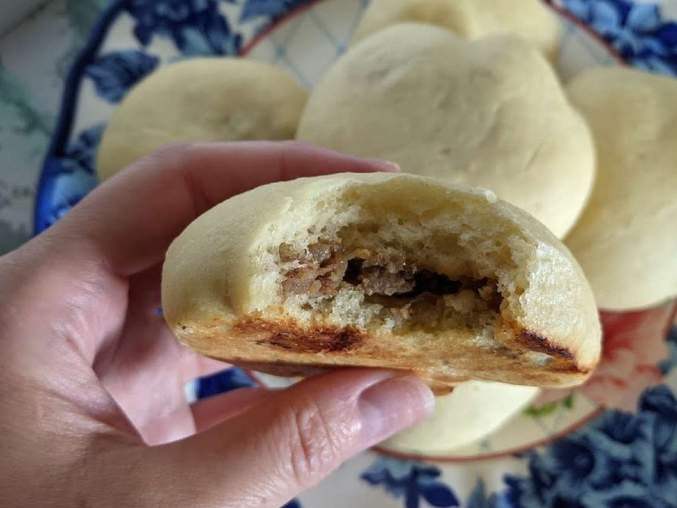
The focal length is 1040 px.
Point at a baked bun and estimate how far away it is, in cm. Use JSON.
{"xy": [383, 282], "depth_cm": 20.1}
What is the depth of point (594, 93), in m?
0.30
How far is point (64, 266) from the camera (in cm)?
23.3
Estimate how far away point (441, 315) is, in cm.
20.3
